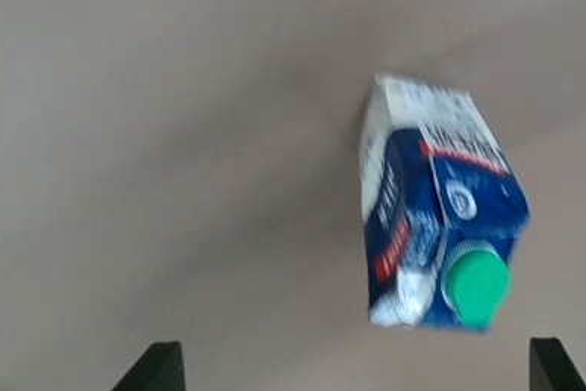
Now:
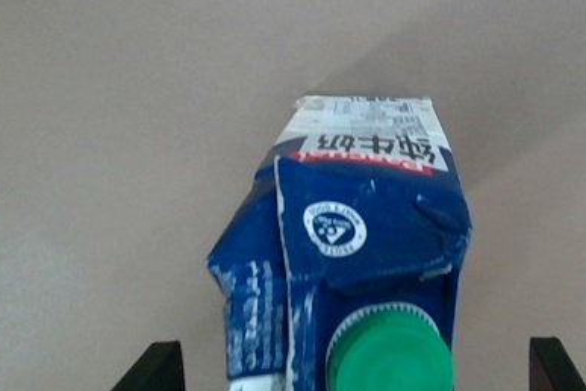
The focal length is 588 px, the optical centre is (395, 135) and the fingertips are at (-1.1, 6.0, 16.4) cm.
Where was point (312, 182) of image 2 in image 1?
[448, 171]
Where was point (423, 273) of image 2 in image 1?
[502, 235]
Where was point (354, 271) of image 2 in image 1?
[472, 228]
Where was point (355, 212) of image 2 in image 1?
[469, 194]
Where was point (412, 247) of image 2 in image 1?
[498, 220]
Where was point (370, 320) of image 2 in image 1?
[475, 253]
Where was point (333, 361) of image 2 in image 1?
[455, 272]
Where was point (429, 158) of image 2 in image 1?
[496, 160]
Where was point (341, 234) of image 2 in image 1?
[464, 206]
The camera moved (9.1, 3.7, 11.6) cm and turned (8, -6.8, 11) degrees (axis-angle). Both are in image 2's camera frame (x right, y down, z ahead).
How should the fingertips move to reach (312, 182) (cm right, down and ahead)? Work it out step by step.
In image 1: (448, 171)
Lens distortion: small
Corrected for the turn = (448, 171) rotated by (-8, 6.8, -11) degrees = (535, 238)
Shift in x = 535 − 312 = 223 px
Pixels from centre = 535 − 395 = 140 px
Depth = (focal length × move right − pixels from centre × move ahead) / shift = (588 × 9.1 − 140 × 11.6) / 223 = (5350.8 − 1624) / 223 = 3726.8 / 223 = 16.7 cm
Right of the camera = (x − centre x) × depth / focal length = (312 − 395) × 16.7 / 588 = -2.4 cm
Down from the camera = (y − centre y) × depth / focal length = (182 − 135) × 16.7 / 588 = 1.3 cm
Offset = (right, down, depth) − fingertips = (-2.4, 1.3, 16.7) − (-1.1, 6.0, 16.4) = (-1.3, -4.7, 0.3) cm
Between the fingers? no
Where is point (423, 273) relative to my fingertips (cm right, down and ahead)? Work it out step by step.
In image 1: (502, 235)
Lens distortion: small
Corrected for the turn = (502, 235) rotated by (-8, 6.8, -11) degrees = (607, 295)
Shift in x = 607 − 423 = 184 px
Pixels from centre = 607 − 395 = 212 px
Depth = (focal length × move right − pixels from centre × move ahead) / shift = (588 × 9.1 − 212 × 11.6) / 184 = (5350.8 − 2459.2) / 184 = 2891.6 / 184 = 15.7 cm
Right of the camera = (x − centre x) × depth / focal length = (423 − 395) × 15.7 / 588 = 0.7 cm
Down from the camera = (y − centre y) × depth / focal length = (273 − 135) × 15.7 / 588 = 3.7 cm
Offset = (right, down, depth) − fingertips = (0.7, 3.7, 15.7) − (-1.1, 6.0, 16.4) = (1.8, -2.3, -0.7) cm
Between the fingers? no
